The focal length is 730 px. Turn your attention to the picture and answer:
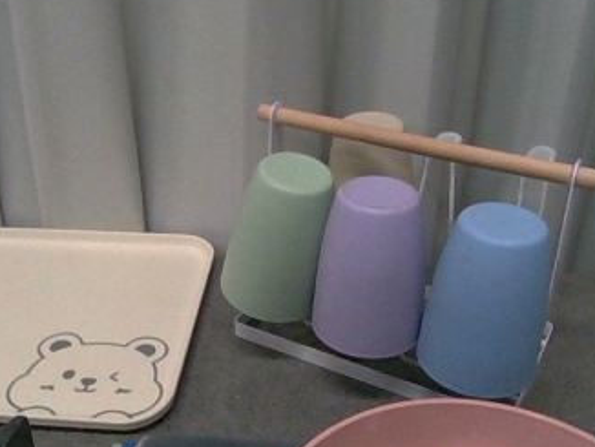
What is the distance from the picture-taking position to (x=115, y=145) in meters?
0.672

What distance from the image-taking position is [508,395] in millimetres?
459

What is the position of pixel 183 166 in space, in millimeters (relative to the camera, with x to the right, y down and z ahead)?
(-108, -53, 689)

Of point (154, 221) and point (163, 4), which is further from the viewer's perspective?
point (154, 221)

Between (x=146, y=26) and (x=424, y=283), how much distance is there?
334mm

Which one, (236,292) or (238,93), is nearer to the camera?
(236,292)

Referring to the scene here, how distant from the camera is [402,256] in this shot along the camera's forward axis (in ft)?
1.514

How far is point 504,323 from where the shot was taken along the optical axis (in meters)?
0.435

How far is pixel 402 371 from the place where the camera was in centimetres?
54.3

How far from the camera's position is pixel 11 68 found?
0.653m

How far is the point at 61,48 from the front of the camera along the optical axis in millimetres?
617

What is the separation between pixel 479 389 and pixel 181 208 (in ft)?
1.194

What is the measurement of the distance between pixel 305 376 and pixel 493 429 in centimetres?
19.5

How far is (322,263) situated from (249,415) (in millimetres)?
124

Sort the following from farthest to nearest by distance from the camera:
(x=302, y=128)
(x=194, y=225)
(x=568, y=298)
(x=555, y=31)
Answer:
1. (x=194, y=225)
2. (x=568, y=298)
3. (x=555, y=31)
4. (x=302, y=128)

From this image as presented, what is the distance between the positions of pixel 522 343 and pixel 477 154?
13.7 cm

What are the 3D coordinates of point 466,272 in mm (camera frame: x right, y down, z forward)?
(99, 30, 435)

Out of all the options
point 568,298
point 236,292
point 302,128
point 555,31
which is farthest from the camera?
point 568,298

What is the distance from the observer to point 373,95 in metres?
0.660

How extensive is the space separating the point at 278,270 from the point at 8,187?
1.165 feet

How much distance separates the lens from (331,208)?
482 mm

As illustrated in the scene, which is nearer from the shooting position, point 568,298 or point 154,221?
point 568,298

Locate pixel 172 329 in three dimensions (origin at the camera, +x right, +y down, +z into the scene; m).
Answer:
(-0.104, 0.088, 0.595)
